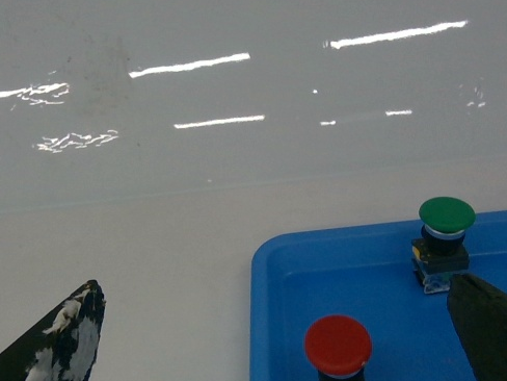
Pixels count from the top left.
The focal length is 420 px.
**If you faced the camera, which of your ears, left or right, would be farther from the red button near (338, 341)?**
right

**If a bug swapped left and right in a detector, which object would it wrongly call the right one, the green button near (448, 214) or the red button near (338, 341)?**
the red button

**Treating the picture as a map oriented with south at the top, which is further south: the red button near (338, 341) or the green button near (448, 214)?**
the green button

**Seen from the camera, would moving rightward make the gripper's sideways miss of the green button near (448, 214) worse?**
no

